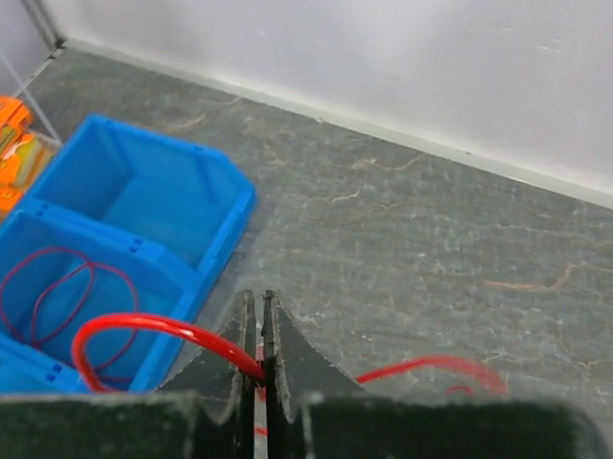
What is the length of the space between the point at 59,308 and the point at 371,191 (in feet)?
1.44

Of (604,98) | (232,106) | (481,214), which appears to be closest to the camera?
(604,98)

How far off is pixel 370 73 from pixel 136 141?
328mm

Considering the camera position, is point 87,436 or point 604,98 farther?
point 604,98

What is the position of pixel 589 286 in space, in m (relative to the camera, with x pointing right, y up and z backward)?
(0.331, -0.068, -0.601)

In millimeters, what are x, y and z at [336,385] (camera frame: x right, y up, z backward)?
(5, -25, -80)

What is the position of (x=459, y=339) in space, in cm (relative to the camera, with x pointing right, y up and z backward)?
(17.3, -12.6, -57.2)

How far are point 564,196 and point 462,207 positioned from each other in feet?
0.44

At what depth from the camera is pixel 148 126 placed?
770mm

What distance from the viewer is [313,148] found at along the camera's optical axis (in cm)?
73.0

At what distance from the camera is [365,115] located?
2.457 ft

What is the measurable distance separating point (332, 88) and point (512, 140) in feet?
0.85

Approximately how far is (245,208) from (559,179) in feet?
1.38

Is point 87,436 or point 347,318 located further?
point 347,318

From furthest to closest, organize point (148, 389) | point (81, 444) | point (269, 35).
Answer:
1. point (269, 35)
2. point (148, 389)
3. point (81, 444)

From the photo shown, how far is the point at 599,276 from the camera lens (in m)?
0.61

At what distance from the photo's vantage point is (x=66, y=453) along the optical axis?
30 mm

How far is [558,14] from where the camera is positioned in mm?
529

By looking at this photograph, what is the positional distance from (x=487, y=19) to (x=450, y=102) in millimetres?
127

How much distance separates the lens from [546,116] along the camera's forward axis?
2.059 ft

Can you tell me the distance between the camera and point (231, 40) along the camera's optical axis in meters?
0.75

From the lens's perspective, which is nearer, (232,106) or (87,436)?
(87,436)

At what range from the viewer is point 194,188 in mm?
665
